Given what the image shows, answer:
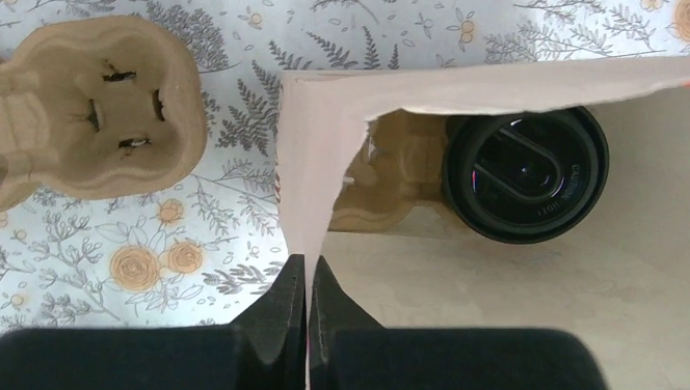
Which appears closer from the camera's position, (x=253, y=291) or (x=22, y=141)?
(x=22, y=141)

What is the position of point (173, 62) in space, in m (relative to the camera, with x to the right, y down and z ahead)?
(-0.103, -0.079, 0.261)

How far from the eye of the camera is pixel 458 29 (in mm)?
356

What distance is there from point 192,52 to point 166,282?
0.601 ft

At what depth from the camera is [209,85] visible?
33.3 cm

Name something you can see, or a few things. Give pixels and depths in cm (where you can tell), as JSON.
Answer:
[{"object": "inner carrier", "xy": [393, 171]}, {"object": "bag", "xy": [320, 135]}, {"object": "packed cup", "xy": [523, 171], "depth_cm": 26.7}, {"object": "table carrier", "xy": [30, 119], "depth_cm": 25.2}]

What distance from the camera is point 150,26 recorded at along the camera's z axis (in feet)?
0.84

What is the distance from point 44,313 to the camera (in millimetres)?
343

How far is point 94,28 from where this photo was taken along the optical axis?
25.0cm

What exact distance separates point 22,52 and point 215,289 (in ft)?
0.70

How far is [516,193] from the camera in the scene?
269 millimetres

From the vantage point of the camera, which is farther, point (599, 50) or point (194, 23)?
point (599, 50)

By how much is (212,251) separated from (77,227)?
0.348 feet

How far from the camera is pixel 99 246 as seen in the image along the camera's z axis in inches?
13.40

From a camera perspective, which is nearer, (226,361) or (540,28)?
(226,361)

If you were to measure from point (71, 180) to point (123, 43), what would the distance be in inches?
3.54

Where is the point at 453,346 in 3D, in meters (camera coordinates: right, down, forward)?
(0.008, 0.012, 0.034)

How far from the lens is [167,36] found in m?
0.26
